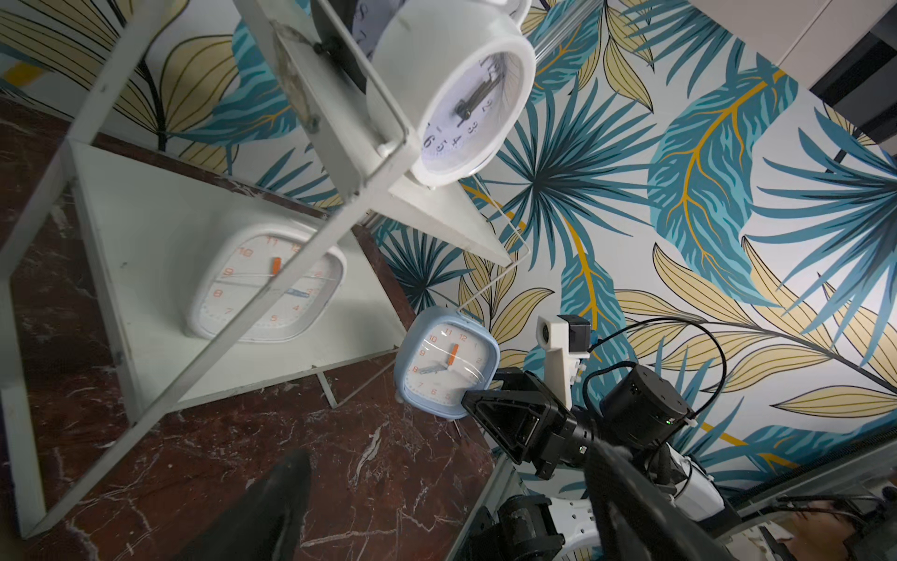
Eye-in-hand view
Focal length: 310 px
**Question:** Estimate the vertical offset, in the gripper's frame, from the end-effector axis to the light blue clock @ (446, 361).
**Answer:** down 4.5 inches

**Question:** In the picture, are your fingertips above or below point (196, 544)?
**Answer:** above

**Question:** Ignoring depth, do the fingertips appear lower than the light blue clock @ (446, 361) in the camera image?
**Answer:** yes

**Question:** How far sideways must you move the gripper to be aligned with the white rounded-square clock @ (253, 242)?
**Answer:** left 4.8 inches

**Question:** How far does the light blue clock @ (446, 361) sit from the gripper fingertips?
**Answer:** 8.3 inches

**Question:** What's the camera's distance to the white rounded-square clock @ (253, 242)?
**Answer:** 7.7 inches

